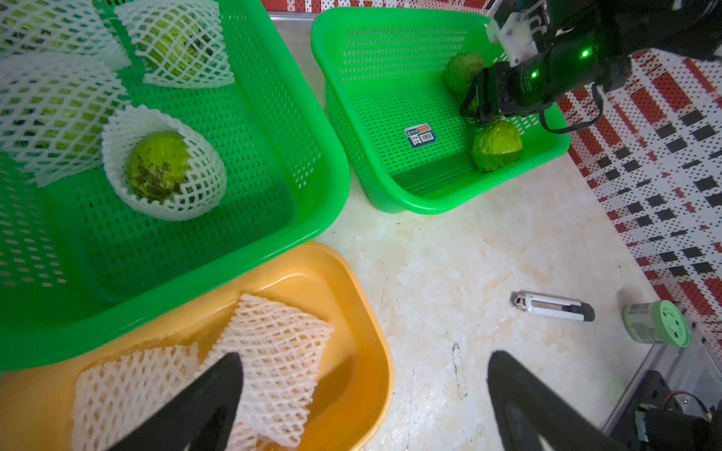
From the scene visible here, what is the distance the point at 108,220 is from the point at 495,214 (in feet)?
1.628

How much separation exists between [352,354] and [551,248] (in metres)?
0.393

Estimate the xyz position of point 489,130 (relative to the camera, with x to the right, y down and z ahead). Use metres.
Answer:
(0.195, -0.136, 0.399)

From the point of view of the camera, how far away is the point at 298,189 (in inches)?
11.74

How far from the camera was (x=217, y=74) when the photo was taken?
0.944 ft

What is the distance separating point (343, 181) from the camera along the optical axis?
9.16 inches

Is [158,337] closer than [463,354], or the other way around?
[158,337]

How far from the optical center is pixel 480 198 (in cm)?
42.6

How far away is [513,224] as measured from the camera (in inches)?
17.02

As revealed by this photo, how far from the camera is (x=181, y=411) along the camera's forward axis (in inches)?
2.60

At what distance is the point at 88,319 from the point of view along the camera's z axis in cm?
14.6

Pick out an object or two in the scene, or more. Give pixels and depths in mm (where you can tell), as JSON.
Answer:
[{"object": "foam nets", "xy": [269, 342]}, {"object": "yellow tray", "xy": [360, 299], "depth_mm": 236}]

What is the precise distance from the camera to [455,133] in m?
0.448

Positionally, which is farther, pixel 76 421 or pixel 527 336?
pixel 527 336

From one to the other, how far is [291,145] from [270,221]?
0.274 ft

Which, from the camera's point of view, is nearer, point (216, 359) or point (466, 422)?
point (216, 359)

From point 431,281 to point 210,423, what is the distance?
29.5 centimetres

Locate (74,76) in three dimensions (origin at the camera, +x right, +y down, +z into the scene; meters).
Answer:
(-0.230, -0.108, 0.200)
